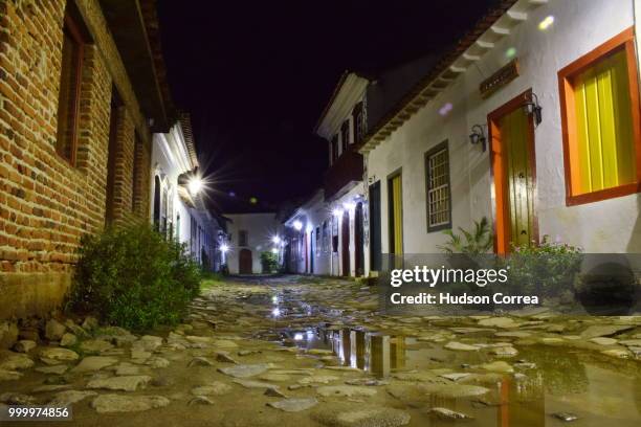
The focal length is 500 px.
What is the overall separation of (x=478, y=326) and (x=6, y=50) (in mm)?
4804

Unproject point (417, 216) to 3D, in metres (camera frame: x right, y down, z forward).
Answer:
(2.14, 0.06, 10.98)

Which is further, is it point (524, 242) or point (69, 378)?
point (524, 242)

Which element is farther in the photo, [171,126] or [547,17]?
[171,126]

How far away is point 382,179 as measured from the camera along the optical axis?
524 inches

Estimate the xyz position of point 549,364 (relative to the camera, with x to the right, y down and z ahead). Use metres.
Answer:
(1.51, 1.00, 3.27)

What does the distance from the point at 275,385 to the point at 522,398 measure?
4.29ft

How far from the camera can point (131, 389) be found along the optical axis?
2.66m

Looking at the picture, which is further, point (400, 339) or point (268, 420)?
point (400, 339)

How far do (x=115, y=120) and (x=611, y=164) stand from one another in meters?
6.88

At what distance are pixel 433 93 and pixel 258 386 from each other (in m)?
8.47

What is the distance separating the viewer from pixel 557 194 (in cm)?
642

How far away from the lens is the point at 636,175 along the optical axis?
17.3ft

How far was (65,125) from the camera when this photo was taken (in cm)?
536

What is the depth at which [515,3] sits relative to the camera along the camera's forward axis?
687 centimetres

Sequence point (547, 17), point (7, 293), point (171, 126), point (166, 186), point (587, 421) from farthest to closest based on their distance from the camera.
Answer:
point (166, 186) > point (171, 126) > point (547, 17) > point (7, 293) > point (587, 421)

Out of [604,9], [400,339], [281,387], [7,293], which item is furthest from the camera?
[604,9]

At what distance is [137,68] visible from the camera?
25.4ft

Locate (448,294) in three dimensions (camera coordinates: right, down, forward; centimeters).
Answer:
(194, 123, 751)

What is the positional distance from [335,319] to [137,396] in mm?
3732

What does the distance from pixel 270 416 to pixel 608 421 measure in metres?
1.46

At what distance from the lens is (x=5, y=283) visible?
11.1 ft

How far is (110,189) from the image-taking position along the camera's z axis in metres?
7.72
